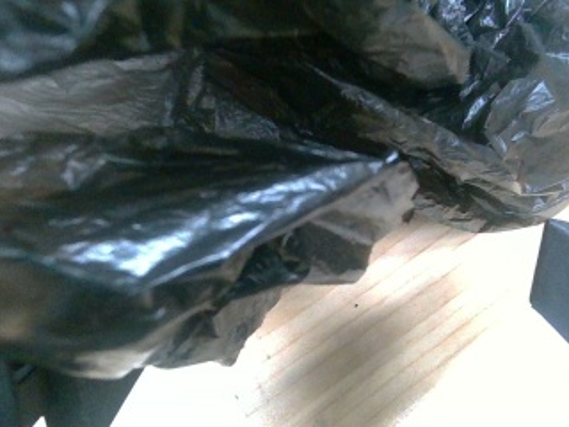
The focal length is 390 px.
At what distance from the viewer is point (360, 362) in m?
0.144

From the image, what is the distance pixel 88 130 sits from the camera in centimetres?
5.0

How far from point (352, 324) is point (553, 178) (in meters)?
0.089

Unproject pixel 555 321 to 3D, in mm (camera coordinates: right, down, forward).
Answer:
(65, 26, 86)

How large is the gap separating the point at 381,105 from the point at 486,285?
0.118m

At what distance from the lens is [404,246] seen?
0.165 metres

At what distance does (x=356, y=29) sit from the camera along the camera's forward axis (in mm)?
50

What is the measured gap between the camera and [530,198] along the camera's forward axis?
10.9 centimetres

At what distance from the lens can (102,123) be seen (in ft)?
0.163

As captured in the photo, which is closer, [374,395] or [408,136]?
[408,136]

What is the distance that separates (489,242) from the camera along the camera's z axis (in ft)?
0.523

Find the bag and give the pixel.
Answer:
[249,134]

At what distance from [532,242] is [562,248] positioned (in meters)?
0.085

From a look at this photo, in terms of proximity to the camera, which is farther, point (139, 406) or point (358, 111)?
point (139, 406)

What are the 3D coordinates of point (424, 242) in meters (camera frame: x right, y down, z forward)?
(0.061, 0.013, 0.164)

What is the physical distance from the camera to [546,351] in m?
0.133

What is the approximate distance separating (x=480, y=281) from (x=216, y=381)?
0.367 ft

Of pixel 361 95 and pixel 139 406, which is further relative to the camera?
pixel 139 406
